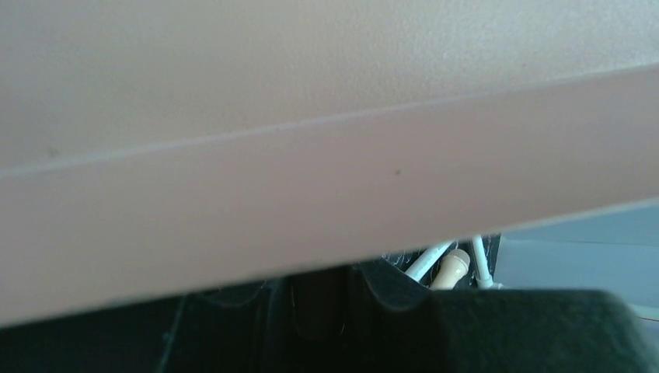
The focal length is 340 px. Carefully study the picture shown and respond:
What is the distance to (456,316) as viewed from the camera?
0.033m

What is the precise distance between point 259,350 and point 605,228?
929mm

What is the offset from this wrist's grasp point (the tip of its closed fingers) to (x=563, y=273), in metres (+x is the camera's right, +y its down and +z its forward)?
(0.567, 0.180, 0.632)

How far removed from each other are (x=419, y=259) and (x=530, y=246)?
0.478 meters

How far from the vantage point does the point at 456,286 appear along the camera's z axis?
68.8 centimetres

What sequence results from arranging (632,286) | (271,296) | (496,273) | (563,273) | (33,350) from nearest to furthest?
(33,350), (271,296), (632,286), (563,273), (496,273)

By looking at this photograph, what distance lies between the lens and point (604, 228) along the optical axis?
0.739 metres

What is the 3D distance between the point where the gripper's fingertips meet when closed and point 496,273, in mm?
889

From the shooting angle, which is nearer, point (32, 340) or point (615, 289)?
point (32, 340)

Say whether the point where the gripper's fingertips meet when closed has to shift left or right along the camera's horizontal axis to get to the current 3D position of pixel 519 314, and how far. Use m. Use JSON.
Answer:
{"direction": "right", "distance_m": 0.022}

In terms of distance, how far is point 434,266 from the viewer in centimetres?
62.7

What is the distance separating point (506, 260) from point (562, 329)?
989 millimetres

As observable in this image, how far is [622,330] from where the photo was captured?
32mm

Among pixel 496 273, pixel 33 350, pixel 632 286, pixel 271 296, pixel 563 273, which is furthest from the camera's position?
pixel 496 273

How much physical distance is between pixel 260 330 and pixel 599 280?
924 millimetres

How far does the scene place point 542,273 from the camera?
811 millimetres

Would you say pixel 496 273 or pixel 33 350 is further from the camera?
pixel 496 273

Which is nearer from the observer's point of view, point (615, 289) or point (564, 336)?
point (564, 336)

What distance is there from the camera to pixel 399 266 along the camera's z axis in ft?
1.802

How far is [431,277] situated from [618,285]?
1.418ft

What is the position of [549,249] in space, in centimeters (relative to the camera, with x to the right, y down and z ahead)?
(56.8, 14.9, 83.4)

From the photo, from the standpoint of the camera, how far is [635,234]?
27.74 inches

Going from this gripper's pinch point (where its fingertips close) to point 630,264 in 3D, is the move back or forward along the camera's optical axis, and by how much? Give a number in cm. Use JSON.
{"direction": "forward", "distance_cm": 56.0}

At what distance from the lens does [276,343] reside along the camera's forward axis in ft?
0.273

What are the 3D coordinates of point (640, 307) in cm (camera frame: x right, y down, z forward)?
(63.1, 23.4, 66.1)

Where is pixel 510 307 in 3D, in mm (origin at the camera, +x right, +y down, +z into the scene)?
(19, 12, 33)

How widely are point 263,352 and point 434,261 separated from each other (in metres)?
0.584
